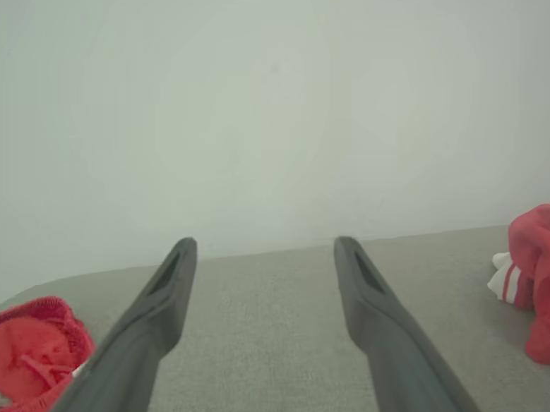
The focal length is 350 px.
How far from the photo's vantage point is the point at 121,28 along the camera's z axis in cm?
52.0

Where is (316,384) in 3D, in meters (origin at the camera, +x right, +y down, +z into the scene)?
(0.032, 0.136, 0.247)

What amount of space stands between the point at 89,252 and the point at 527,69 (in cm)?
84.4

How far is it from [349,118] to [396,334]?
0.563 metres

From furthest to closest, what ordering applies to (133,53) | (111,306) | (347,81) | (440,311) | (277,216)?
1. (277,216)
2. (347,81)
3. (133,53)
4. (111,306)
5. (440,311)

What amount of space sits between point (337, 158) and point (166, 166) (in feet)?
0.972

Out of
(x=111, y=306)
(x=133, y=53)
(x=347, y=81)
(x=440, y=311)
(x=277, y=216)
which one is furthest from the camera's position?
(x=277, y=216)

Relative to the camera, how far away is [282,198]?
623 millimetres

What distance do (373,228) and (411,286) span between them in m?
0.311

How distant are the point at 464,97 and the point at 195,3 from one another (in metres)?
0.470

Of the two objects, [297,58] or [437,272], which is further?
[297,58]

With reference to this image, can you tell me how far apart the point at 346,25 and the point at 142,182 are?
418mm

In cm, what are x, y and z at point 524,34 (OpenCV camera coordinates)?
(42.0, -28.9, 59.6)

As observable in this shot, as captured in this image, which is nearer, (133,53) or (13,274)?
(133,53)

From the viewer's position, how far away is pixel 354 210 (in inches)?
25.54

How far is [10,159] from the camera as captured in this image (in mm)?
542

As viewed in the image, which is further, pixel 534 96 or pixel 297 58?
pixel 534 96

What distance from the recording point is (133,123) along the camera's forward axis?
556 millimetres

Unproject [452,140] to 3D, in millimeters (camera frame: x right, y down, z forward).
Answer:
(321, -118, 634)

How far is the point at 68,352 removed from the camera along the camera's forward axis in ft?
0.887

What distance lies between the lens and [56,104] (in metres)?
0.533

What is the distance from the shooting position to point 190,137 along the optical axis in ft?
1.882

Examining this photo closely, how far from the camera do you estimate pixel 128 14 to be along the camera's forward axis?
0.517 metres
